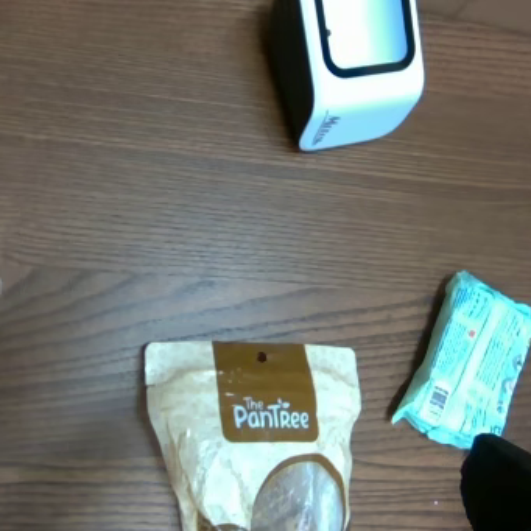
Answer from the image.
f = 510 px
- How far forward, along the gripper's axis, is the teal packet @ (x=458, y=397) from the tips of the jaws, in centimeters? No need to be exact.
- approx. 21 cm
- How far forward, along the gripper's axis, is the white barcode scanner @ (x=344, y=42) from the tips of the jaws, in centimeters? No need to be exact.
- approx. 30 cm
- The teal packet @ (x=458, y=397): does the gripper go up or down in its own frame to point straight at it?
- down
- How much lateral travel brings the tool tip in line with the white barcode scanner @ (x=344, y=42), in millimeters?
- 82 mm to the right
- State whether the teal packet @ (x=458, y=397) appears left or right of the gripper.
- right
